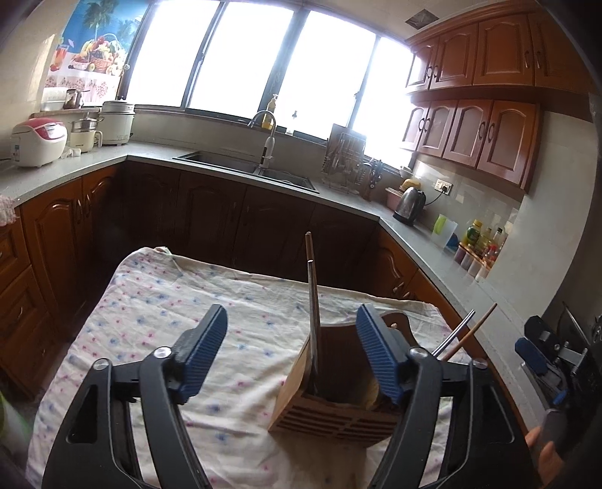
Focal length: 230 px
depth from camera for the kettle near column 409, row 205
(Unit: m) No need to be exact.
1.23 m from the camera.
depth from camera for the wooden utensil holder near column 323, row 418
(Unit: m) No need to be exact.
0.18 m from the camera.
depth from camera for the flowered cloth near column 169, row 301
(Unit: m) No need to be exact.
0.35 m from the camera.
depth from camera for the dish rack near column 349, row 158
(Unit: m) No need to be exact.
1.41 m from the camera.
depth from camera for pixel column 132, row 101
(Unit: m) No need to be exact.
1.38 m from the camera.
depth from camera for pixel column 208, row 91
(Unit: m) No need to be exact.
1.46 m from the camera.
